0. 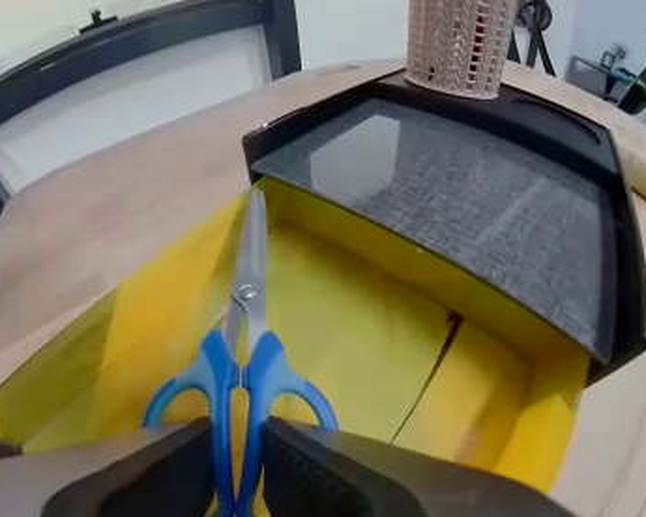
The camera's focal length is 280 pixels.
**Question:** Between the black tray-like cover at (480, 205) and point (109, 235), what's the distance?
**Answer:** 287 mm

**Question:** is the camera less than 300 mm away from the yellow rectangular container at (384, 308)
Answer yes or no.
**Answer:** yes

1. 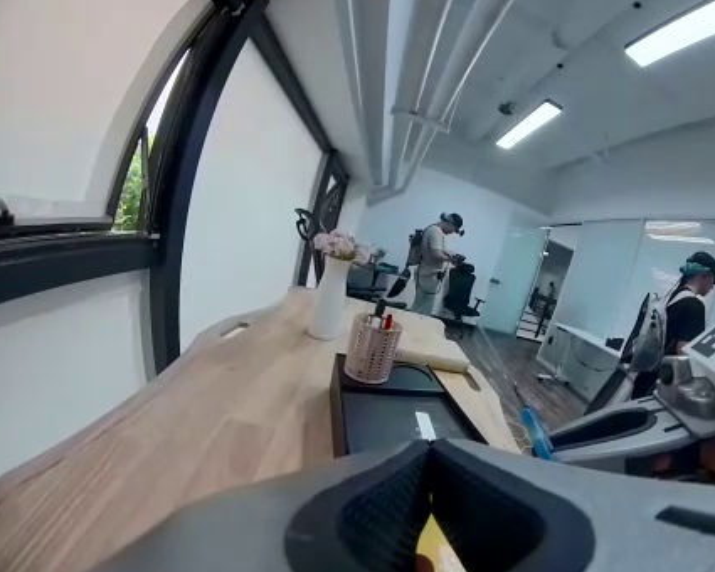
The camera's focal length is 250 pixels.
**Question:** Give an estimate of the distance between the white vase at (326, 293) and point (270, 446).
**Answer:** 461 mm

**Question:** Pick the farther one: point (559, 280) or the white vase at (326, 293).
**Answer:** point (559, 280)

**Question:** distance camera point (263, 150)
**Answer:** 1336 mm

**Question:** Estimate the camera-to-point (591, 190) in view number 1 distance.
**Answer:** 2825 mm

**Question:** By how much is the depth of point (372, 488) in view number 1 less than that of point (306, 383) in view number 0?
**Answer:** 51 mm

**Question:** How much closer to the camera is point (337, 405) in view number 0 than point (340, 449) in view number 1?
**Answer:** 159 mm

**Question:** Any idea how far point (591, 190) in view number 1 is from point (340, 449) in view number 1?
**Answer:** 4712 mm

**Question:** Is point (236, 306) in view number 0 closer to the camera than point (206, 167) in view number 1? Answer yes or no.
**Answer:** yes

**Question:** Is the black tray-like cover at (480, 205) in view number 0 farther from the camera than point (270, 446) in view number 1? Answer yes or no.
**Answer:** no

